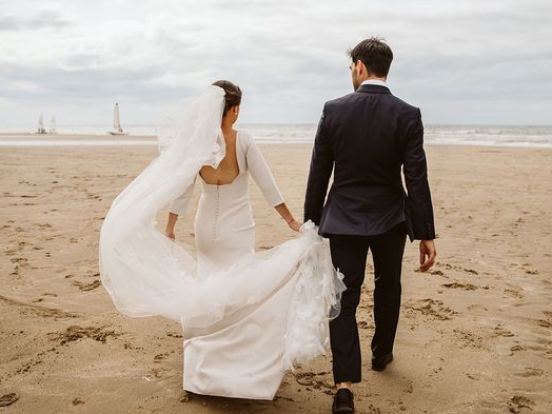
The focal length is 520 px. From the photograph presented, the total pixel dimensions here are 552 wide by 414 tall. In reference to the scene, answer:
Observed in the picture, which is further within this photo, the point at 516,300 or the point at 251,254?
the point at 516,300

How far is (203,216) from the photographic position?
3976mm

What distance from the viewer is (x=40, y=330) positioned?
4.63 metres

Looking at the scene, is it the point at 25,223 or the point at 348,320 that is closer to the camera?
the point at 348,320

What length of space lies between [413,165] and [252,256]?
4.20ft

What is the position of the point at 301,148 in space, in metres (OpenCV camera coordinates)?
(1.59, -3.62, 32.05)

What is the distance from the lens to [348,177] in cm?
345

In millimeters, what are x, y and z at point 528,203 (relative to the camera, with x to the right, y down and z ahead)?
(5508, -70, 11185)

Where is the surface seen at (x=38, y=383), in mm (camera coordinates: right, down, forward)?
(-1693, 1263, 3788)

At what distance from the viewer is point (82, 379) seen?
3856 millimetres

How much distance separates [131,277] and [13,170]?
14116 mm

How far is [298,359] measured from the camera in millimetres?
3439

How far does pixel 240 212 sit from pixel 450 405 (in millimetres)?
2035

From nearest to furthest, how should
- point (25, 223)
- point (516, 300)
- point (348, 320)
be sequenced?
point (348, 320)
point (516, 300)
point (25, 223)

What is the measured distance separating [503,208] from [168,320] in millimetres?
8207

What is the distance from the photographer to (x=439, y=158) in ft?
77.5

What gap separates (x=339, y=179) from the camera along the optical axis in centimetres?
349

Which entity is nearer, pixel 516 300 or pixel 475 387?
pixel 475 387

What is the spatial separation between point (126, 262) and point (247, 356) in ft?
3.37

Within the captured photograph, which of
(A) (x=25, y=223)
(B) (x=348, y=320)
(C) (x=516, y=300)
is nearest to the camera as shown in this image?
(B) (x=348, y=320)

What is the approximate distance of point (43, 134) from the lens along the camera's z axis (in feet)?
169

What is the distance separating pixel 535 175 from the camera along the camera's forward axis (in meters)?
16.1

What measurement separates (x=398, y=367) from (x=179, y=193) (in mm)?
2204
